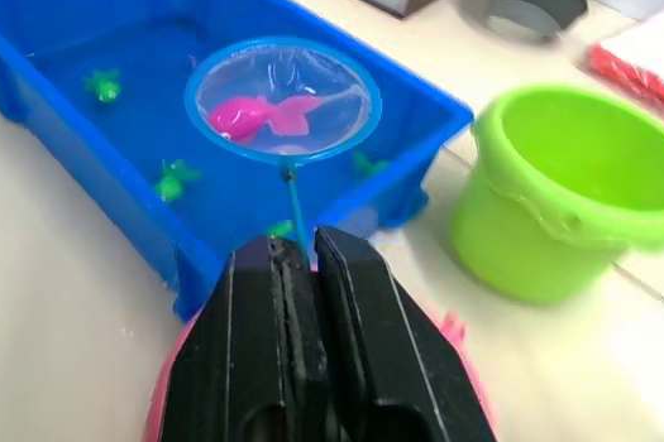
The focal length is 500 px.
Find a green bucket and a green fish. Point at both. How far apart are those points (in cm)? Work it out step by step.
Green bucket: at (557, 131), depth ≈ 28.8 cm
Green fish: at (104, 83), depth ≈ 36.1 cm
Gap across the image ≈ 29.5 cm
Depth gap = 36.1 − 28.8 = 7.3 cm
Straight-line distance = √(gap across the image² + depth gap²) = √(29.5² + 7.3²) = 30.4 cm
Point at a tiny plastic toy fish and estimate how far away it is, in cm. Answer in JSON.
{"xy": [177, 174], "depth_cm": 31.3}
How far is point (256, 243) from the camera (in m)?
0.082
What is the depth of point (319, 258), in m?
0.079
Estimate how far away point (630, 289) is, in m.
0.304
